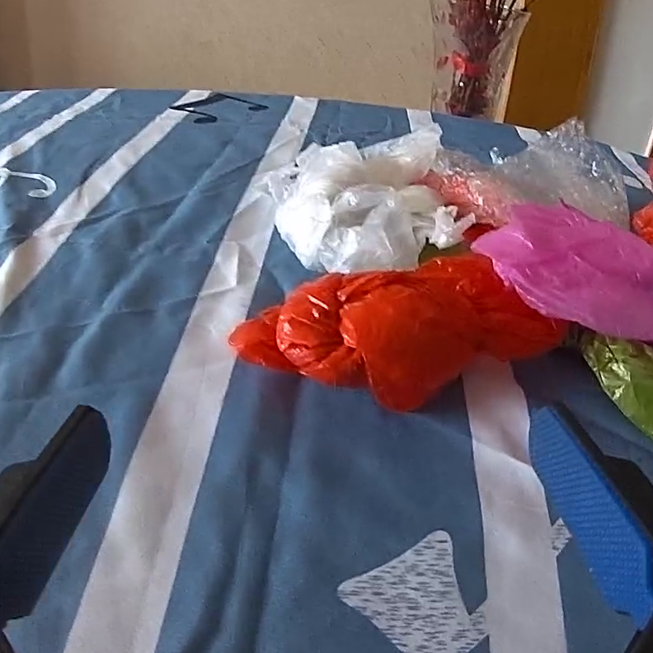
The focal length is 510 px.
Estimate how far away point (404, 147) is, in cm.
35.9
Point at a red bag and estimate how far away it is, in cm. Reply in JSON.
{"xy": [392, 332], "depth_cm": 18.7}
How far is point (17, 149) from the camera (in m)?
0.412
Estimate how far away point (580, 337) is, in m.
0.227
